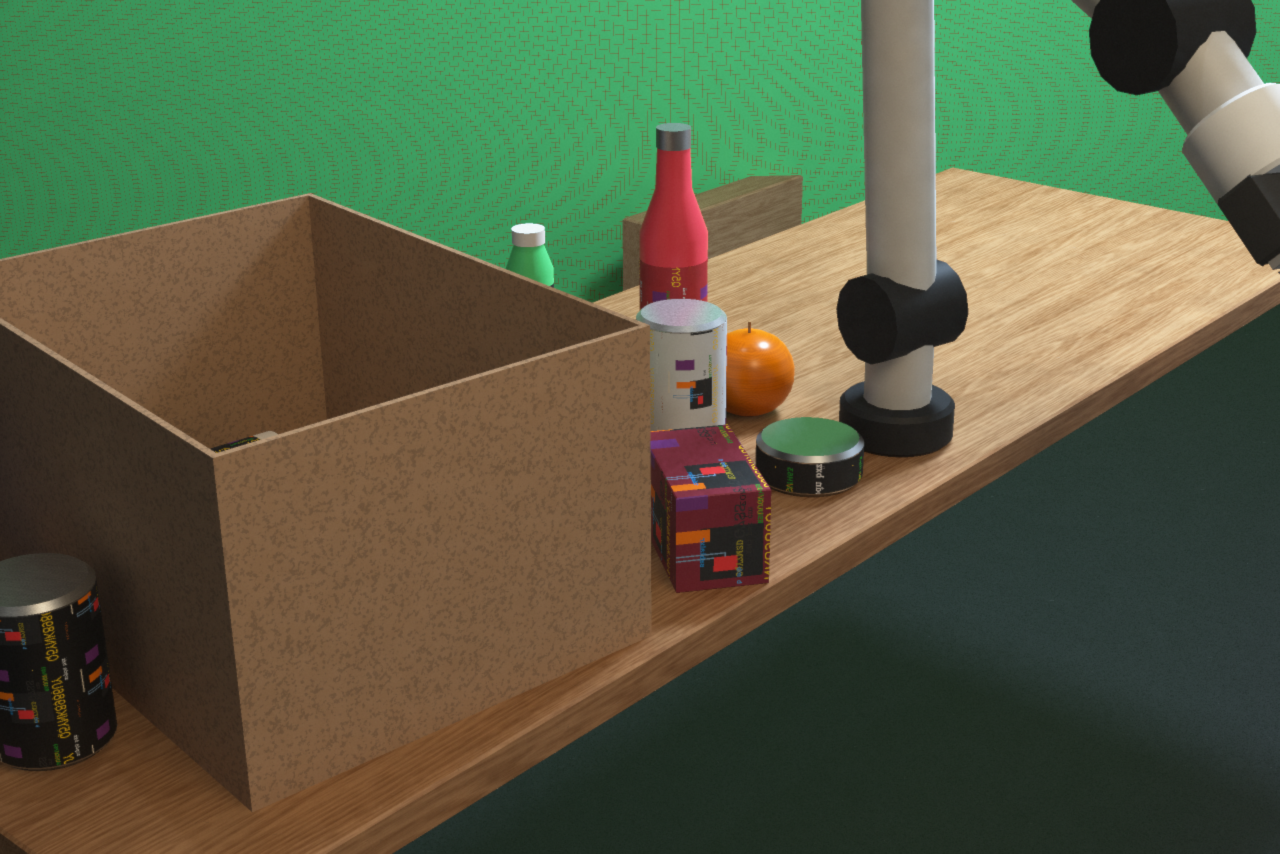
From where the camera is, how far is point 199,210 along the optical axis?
398.4 cm

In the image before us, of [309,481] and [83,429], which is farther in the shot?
[83,429]

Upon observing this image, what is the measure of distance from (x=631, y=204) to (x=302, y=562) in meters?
3.120

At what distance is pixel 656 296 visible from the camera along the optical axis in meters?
1.554

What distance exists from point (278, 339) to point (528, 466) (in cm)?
40.2

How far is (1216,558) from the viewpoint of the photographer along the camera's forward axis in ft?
9.665

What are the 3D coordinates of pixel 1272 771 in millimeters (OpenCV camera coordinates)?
(846, 461, 2383)

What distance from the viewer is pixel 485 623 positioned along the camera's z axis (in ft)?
3.558

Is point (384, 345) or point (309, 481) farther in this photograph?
point (384, 345)

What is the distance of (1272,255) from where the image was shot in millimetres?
1081

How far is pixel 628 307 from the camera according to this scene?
70.49 inches

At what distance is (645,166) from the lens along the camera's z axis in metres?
4.008

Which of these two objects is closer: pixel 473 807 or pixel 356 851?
pixel 356 851

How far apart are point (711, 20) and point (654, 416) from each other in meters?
2.592

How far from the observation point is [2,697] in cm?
102.5

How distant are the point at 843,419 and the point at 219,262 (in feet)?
1.689

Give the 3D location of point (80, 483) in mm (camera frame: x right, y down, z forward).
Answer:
(-339, 34, 1078)

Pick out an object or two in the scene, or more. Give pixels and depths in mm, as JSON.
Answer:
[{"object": "box", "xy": [708, 509], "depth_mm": 1221}]
